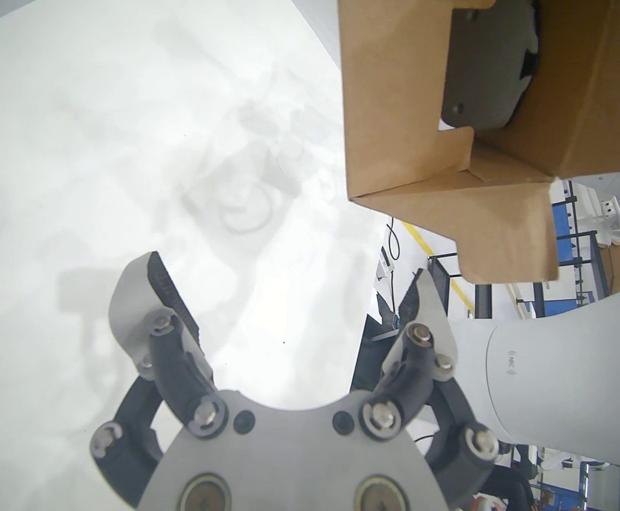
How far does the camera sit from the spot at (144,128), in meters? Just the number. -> 0.23
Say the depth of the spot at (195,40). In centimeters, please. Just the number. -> 28
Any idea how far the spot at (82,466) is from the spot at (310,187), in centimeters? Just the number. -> 42
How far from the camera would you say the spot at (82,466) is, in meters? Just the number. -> 0.16
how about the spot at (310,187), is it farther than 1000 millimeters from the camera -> no
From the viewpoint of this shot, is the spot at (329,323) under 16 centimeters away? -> no
